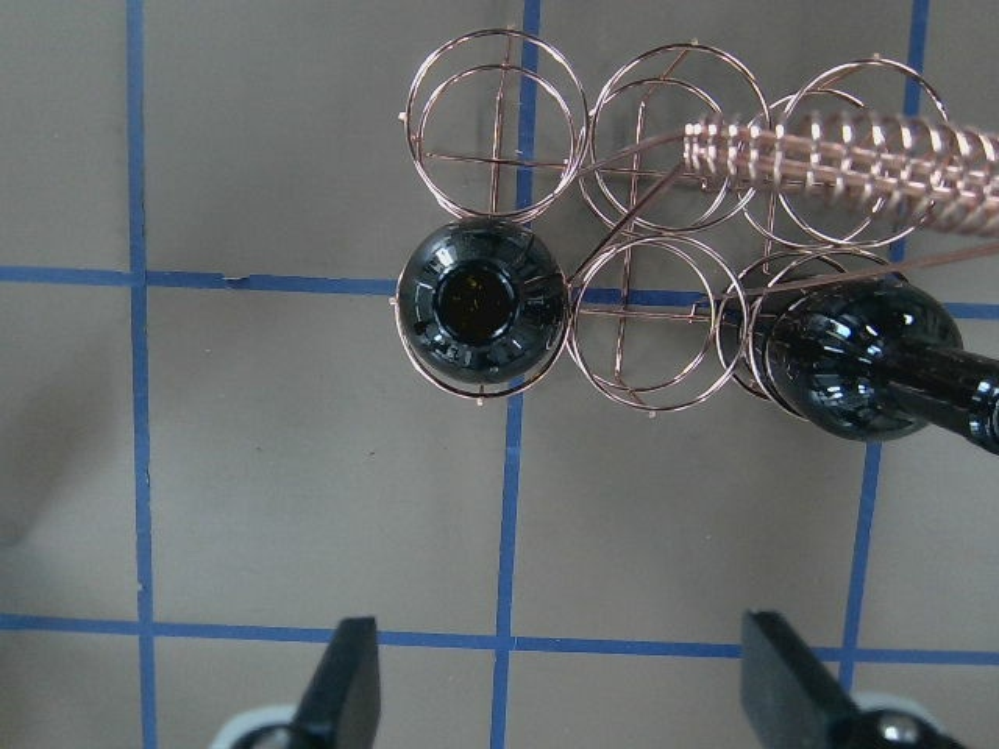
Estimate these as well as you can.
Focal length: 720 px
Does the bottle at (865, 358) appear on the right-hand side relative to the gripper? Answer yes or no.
yes
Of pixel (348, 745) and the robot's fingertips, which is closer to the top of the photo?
the robot's fingertips
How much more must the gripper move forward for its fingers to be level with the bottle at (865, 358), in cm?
roughly 13.3 centimeters
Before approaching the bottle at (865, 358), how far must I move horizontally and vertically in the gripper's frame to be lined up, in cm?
right by 13.2 centimeters, then up by 5.3 centimeters
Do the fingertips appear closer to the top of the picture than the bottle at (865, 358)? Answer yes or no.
no
